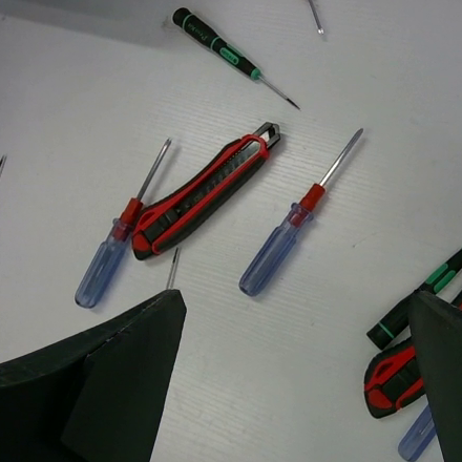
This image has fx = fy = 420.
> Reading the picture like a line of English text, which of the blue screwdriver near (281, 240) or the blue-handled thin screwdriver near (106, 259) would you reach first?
the blue-handled thin screwdriver
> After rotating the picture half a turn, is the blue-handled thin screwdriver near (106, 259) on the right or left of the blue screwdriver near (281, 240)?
right
